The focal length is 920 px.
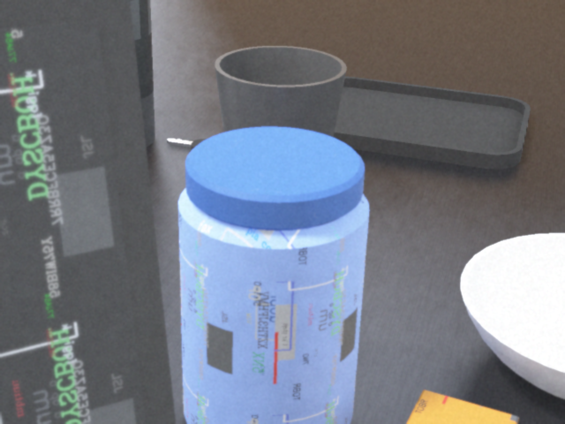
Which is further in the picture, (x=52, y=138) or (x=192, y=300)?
(x=192, y=300)

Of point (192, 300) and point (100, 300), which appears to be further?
point (192, 300)

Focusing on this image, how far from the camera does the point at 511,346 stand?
417 mm

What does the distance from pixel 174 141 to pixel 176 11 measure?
0.404 metres

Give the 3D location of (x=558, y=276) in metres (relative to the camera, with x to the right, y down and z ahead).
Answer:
(0.154, 0.036, 0.513)

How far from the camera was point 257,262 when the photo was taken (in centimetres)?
34.8

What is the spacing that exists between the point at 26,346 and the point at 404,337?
286 millimetres

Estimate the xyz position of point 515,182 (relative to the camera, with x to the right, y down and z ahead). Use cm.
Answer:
(17.0, -2.2, 67.1)

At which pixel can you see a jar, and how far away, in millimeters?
(271, 277), 351 millimeters

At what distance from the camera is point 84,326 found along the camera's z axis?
24.4 cm

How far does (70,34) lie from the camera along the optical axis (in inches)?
8.81

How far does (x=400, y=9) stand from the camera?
110.9 centimetres

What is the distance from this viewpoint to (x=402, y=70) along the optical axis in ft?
2.946

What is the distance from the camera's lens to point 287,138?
1.280ft

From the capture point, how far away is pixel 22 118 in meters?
0.223

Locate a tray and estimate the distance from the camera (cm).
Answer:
(432, 123), 76.4 cm

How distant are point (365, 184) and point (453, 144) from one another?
0.104 meters

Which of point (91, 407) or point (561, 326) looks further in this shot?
point (561, 326)

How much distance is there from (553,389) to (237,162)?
18.1 centimetres
